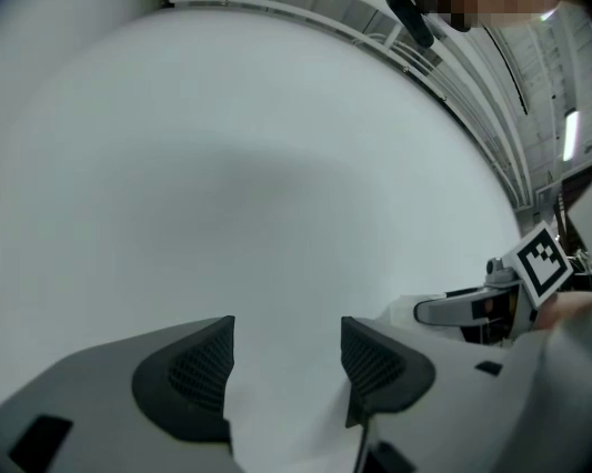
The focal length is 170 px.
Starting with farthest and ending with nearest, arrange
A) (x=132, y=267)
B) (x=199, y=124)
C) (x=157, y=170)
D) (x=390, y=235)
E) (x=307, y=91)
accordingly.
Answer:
(x=307, y=91) > (x=390, y=235) > (x=199, y=124) > (x=157, y=170) > (x=132, y=267)

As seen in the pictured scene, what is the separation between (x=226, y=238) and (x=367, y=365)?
0.492ft

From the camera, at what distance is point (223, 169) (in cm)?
17.4

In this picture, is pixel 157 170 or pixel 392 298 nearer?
pixel 157 170

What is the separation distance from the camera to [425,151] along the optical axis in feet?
1.225

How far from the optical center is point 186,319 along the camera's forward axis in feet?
0.408

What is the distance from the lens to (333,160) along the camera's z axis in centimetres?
23.7

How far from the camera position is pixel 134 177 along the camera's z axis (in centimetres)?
13.5

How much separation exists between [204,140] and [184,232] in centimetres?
12.1

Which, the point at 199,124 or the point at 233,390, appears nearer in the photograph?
the point at 233,390

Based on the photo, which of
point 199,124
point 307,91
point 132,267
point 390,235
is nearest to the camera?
point 132,267

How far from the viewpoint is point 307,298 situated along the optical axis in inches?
6.61

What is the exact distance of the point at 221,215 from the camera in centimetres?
16.1

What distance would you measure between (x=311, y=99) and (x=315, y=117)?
59mm

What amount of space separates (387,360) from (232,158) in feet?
0.725

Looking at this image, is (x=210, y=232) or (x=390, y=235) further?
(x=390, y=235)

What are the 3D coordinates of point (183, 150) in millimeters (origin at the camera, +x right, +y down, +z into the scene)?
(-132, -104, 163)

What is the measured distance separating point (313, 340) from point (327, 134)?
0.292m

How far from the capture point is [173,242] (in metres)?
0.138

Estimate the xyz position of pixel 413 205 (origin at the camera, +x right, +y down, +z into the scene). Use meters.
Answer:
(0.222, -0.058, 0.281)

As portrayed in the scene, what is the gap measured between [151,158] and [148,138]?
3.8 centimetres

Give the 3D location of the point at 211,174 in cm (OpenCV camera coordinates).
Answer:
(-9.3, -6.9, 16.8)

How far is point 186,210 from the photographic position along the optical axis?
149 mm
